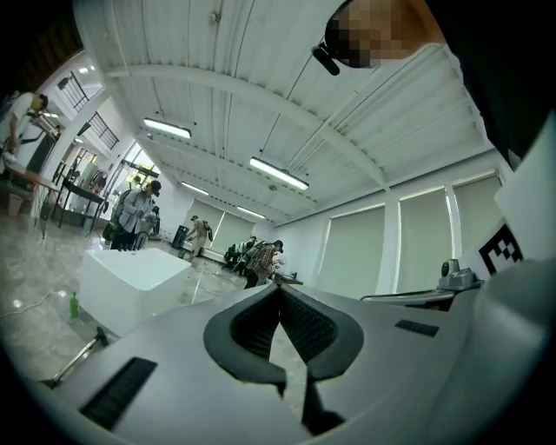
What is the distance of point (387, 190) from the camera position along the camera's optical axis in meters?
1.92

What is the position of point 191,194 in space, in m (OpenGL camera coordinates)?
(-3.549, 1.141, -4.822)

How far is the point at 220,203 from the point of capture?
4865 millimetres

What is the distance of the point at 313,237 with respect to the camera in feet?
11.88

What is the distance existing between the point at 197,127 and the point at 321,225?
3.70 m

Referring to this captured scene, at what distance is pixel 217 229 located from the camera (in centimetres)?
492.2

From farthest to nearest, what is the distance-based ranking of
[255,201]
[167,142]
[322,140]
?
[255,201], [167,142], [322,140]

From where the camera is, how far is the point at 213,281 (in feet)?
10.26

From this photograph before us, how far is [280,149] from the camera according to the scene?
7.133 ft

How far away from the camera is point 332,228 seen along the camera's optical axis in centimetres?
318.0

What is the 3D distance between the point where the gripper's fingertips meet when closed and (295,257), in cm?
408.9

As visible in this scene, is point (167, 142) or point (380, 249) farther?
point (167, 142)

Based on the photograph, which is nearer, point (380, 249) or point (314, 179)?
point (380, 249)

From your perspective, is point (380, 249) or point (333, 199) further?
point (333, 199)

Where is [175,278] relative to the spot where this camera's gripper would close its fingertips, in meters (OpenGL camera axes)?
(-1.274, -0.653, -1.220)

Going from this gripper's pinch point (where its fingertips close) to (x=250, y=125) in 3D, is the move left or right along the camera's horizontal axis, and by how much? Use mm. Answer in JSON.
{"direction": "left", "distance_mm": 446}

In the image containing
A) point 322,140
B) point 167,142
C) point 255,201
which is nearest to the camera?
point 322,140

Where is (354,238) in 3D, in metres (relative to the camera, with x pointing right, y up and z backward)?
(1.571, -0.345, -2.491)

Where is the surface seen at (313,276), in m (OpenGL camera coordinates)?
(0.861, -1.340, -3.018)

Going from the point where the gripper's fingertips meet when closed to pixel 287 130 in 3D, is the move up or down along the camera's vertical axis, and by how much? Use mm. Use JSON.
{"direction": "up", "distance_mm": 1439}

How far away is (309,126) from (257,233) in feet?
14.20

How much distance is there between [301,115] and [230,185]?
341.3 cm

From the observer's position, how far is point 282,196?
3.88 meters

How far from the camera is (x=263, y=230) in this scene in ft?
17.50

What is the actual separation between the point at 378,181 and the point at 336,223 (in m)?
1.48

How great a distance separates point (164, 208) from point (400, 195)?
7349 mm

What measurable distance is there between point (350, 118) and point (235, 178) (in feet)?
10.50
